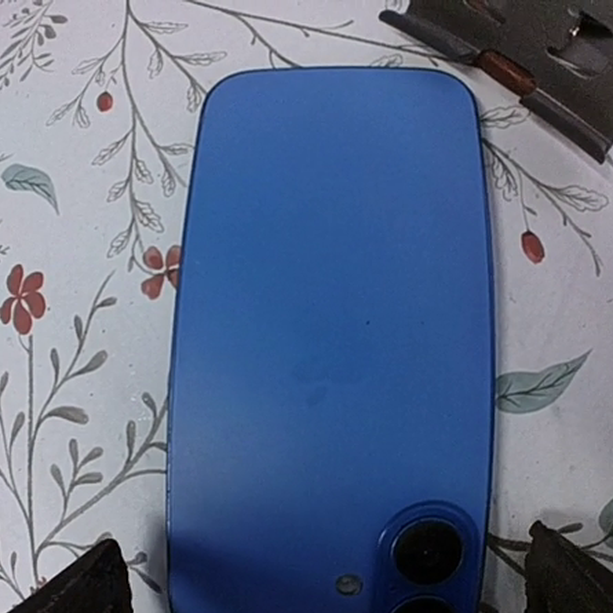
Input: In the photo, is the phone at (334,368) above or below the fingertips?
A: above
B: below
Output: A
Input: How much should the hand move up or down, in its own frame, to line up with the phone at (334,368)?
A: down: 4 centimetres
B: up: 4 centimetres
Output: B
